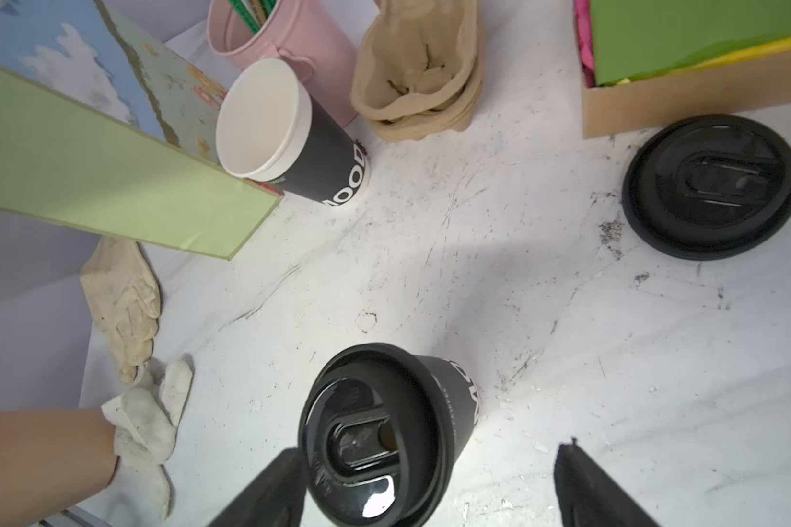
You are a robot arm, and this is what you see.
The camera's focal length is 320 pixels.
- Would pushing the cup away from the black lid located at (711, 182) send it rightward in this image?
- no
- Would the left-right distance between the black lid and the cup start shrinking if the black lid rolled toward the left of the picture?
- yes
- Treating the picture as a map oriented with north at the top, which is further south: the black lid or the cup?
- the cup
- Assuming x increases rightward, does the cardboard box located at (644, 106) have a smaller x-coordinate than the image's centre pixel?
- no
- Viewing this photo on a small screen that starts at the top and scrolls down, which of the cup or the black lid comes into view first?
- the black lid
